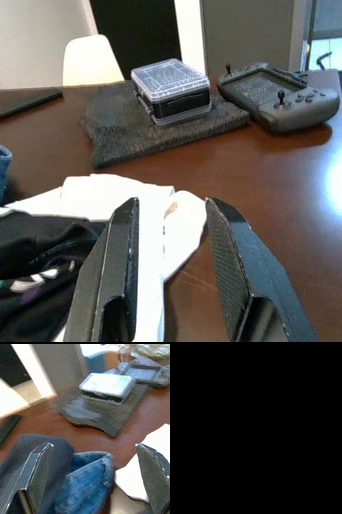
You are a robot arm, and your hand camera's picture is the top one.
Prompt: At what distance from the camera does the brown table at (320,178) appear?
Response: The z-distance from the camera to the brown table at (320,178) is 12.1 in.

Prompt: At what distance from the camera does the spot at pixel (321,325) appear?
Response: The z-distance from the camera to the spot at pixel (321,325) is 7.5 in.

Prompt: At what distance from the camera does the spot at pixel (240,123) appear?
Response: The z-distance from the camera to the spot at pixel (240,123) is 16.3 in.

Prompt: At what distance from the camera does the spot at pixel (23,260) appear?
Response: The z-distance from the camera to the spot at pixel (23,260) is 6.6 in.

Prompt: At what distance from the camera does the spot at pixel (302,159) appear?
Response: The z-distance from the camera to the spot at pixel (302,159) is 13.3 in.

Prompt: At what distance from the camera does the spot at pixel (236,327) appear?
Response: The z-distance from the camera to the spot at pixel (236,327) is 2.9 in.

